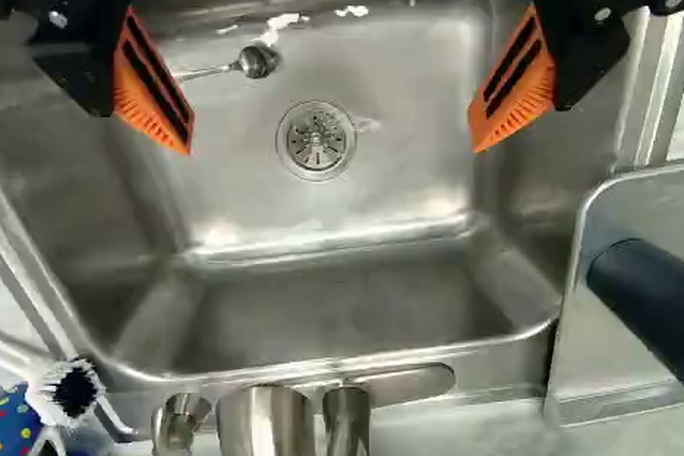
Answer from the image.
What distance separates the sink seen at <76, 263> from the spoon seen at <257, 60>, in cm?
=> roughly 31.5 cm
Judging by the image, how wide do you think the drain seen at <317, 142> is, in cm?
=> roughly 11.1 cm
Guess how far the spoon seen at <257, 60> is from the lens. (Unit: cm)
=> roughly 44.5 cm
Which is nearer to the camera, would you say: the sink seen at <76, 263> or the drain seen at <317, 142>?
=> the sink
